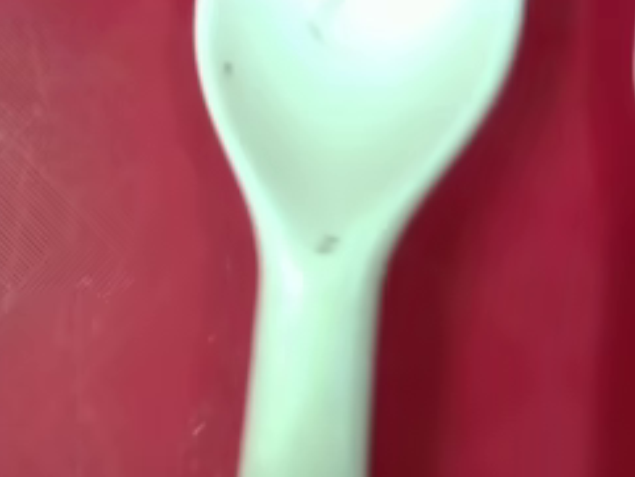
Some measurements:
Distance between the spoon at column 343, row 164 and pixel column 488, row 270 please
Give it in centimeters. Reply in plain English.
Going straight from the spoon at column 343, row 164 to pixel column 488, row 270 covers 2.0 cm.
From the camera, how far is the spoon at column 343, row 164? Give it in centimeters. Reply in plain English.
By my estimate, the spoon at column 343, row 164 is 8.6 cm from the camera.
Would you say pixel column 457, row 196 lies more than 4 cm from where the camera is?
Yes
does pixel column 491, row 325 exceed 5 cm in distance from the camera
Yes
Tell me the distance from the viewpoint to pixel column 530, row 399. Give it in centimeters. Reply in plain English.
The scene depth at pixel column 530, row 399 is 9.2 cm.
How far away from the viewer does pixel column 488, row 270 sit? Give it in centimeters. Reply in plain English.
In camera coordinates, pixel column 488, row 270 has a depth of 9.3 cm.
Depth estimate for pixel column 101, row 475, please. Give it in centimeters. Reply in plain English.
Pixel column 101, row 475 sits 10.0 cm from the camera.
